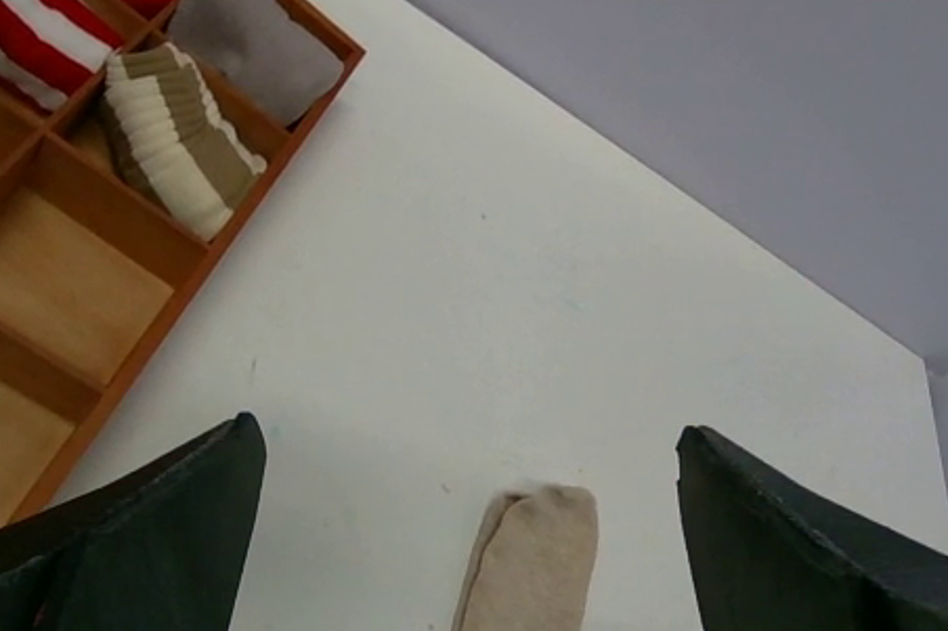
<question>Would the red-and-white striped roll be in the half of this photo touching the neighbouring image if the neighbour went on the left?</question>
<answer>yes</answer>
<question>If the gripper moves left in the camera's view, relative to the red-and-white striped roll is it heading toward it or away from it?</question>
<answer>toward it</answer>
